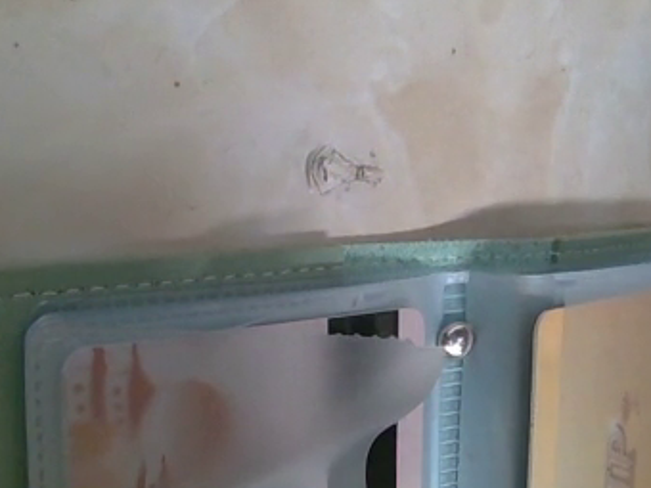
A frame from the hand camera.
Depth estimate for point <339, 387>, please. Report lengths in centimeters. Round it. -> 11
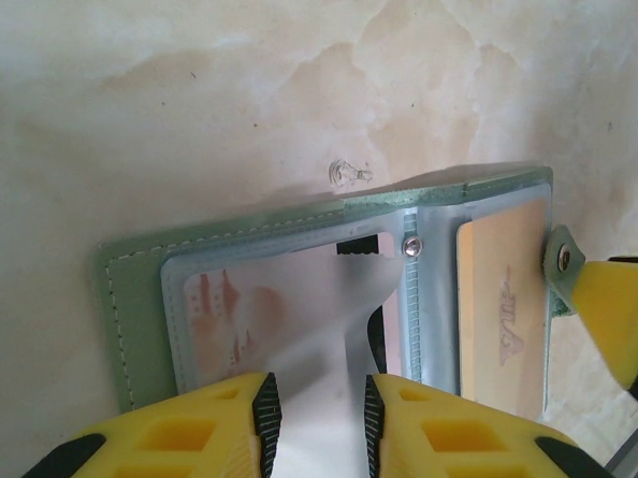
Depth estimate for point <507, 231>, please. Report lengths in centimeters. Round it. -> 13
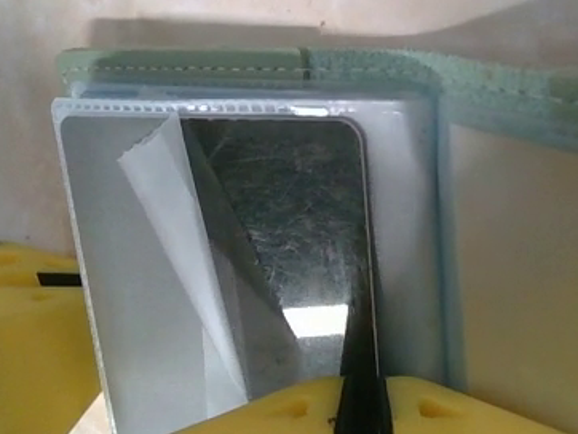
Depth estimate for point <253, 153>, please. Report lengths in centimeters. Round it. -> 9
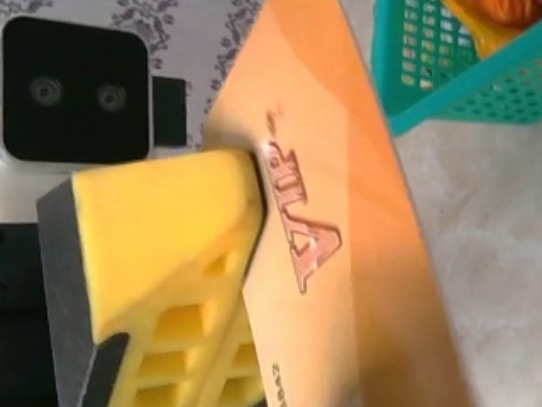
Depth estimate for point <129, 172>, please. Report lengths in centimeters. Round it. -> 12
